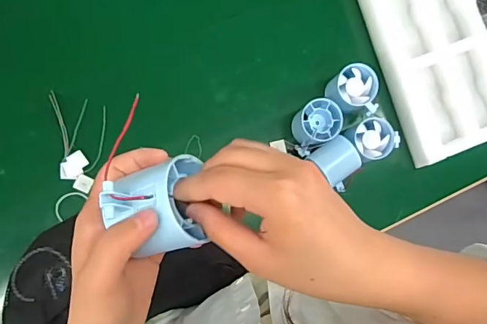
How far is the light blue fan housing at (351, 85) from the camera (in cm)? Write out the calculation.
Edges: (325, 88), (379, 88)
True size ≈ 7.2 cm
Apparent size = 379 − 325 = 54 px
Focal length ≈ 440 px
Distance = focal length × true size ÷ apparent size = 440 × 7.2 ÷ 54 = 58.7 cm
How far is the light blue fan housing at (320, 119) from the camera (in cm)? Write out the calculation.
Edges: (291, 122), (343, 122)
True size ≈ 6.9 cm
Apparent size = 343 − 291 = 52 px
Distance = focal length × true size ÷ apparent size = 440 × 6.9 ÷ 52 = 58.4 cm
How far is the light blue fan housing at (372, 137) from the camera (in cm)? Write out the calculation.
Edges: (361, 158), (398, 133)
True size ≈ 6.0 cm
Apparent size = √((398 − 361)² + (158 − 133)²) = 45 px
Distance = focal length × true size ÷ apparent size = 440 × 6.0 ÷ 45 = 58.7 cm
